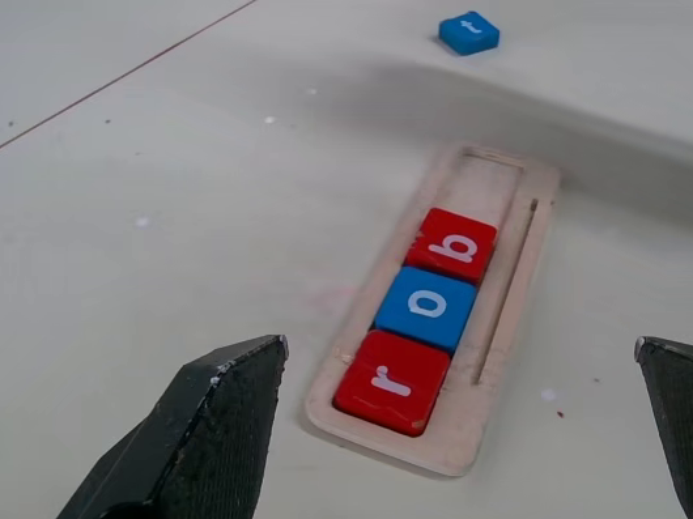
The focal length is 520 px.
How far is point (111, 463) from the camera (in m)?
0.061
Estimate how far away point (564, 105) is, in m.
0.294
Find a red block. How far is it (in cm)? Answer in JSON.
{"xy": [391, 385], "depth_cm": 17.3}
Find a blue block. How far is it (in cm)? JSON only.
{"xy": [425, 307], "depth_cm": 19.2}
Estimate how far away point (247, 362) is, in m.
0.082
